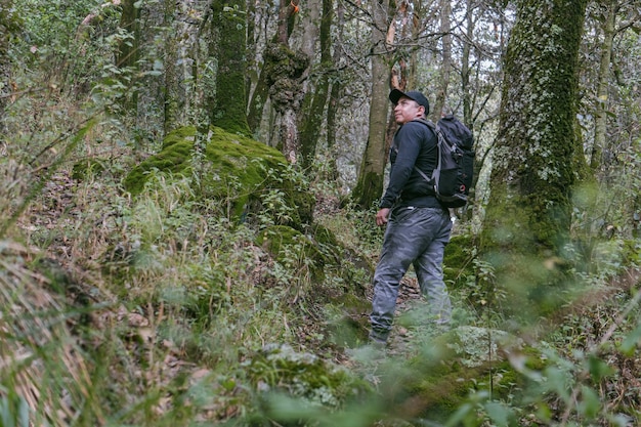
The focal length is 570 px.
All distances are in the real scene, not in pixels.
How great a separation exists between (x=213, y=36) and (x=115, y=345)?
23.0 ft

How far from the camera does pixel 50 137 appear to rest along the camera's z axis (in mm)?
4879

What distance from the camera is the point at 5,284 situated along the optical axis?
2.35 meters

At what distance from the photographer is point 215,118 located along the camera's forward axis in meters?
8.85

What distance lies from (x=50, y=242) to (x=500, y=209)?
440 centimetres

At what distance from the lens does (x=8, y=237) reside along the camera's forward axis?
9.11 feet

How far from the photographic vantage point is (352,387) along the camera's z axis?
9.25ft

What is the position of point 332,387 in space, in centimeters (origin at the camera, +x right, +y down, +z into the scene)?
(6, 85, 275)

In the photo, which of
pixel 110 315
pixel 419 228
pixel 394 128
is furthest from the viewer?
pixel 394 128

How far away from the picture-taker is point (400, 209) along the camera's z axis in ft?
18.3

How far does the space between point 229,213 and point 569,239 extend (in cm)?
373

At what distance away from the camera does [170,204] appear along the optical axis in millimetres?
5316

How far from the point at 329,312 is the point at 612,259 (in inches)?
121

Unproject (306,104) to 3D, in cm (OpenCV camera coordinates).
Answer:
(-38, -301, 1570)

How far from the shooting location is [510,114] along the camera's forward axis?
614cm

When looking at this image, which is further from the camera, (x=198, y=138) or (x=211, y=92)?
(x=211, y=92)

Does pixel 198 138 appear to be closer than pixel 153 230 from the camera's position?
No

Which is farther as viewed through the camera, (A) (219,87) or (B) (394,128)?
(B) (394,128)

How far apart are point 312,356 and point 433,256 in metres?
2.94

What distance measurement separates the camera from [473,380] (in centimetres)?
406

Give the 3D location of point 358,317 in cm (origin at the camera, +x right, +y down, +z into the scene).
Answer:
(44, 119, 646)

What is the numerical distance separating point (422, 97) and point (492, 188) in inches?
52.4

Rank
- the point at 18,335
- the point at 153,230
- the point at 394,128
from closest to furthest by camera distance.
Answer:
the point at 18,335 → the point at 153,230 → the point at 394,128
